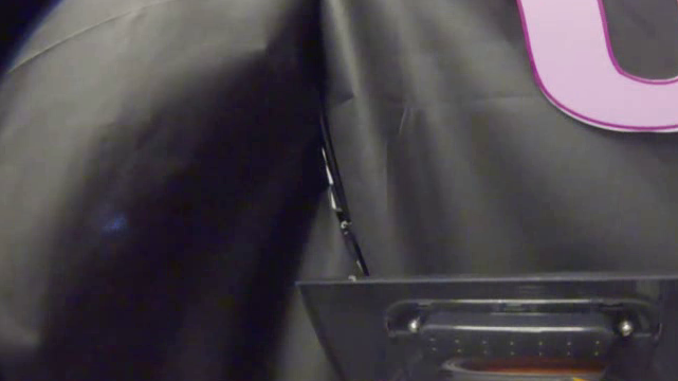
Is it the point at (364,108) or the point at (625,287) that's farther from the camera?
the point at (364,108)
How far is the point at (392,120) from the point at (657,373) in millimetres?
406 mm
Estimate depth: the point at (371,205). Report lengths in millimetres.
445 mm
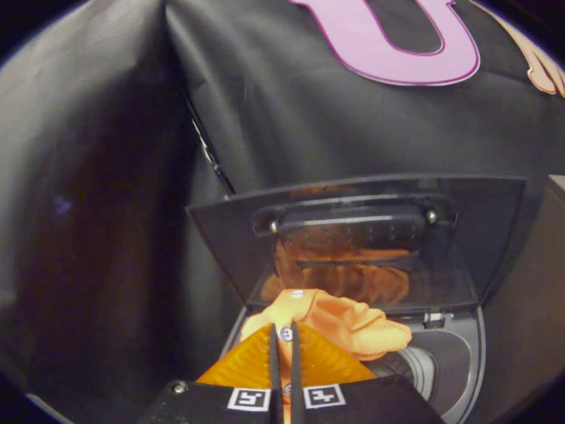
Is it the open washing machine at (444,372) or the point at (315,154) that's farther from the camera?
the point at (315,154)
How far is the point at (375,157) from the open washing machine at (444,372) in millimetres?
406 mm
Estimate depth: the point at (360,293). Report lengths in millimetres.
252 mm
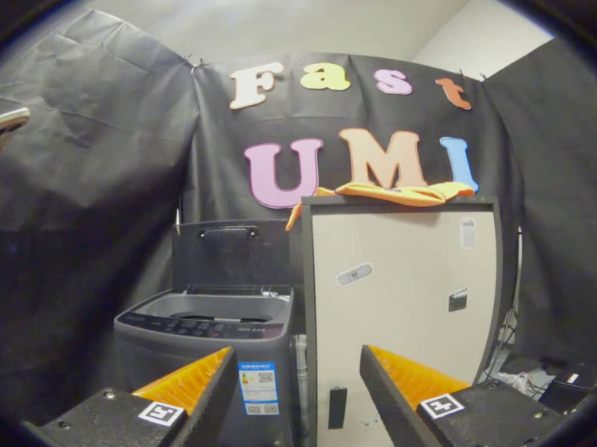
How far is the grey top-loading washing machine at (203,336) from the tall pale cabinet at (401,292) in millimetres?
326 mm
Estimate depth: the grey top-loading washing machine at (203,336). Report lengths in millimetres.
340 mm
